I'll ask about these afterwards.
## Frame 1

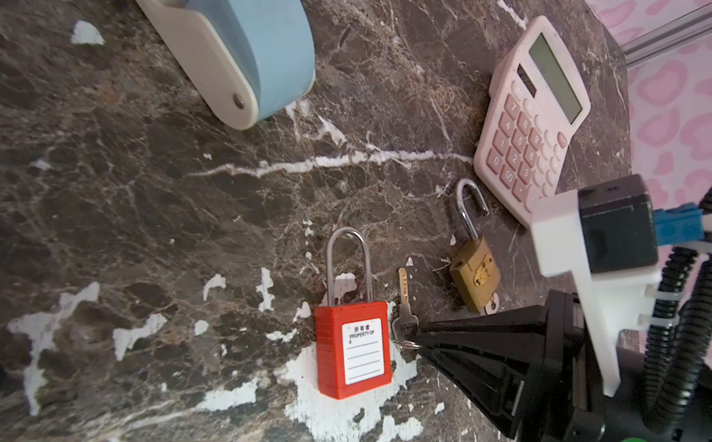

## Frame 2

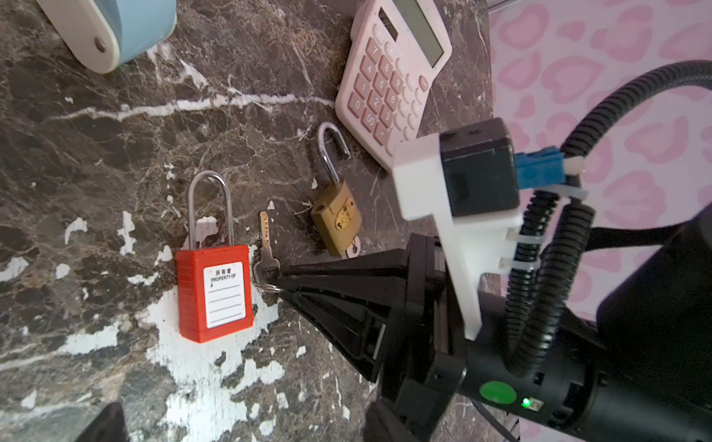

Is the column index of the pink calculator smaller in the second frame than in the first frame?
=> Yes
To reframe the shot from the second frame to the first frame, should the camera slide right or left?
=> Left
